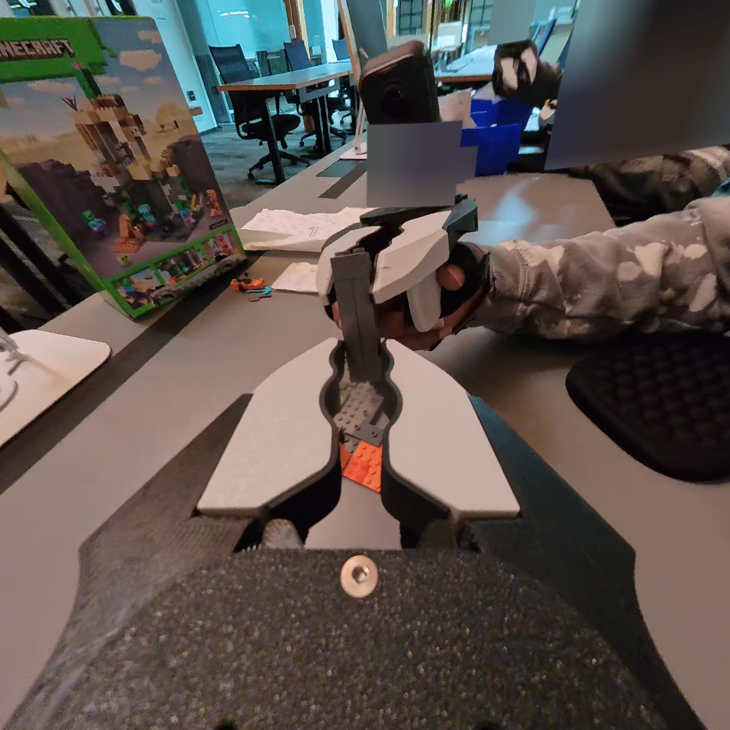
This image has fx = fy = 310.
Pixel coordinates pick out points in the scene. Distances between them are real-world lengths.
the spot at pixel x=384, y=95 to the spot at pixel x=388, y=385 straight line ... 0.195 m
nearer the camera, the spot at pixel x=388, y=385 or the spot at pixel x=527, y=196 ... the spot at pixel x=388, y=385
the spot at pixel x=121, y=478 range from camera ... 0.250 m
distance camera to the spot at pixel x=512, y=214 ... 0.584 m
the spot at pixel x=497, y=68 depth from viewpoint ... 0.791 m
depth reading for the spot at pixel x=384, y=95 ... 0.189 m
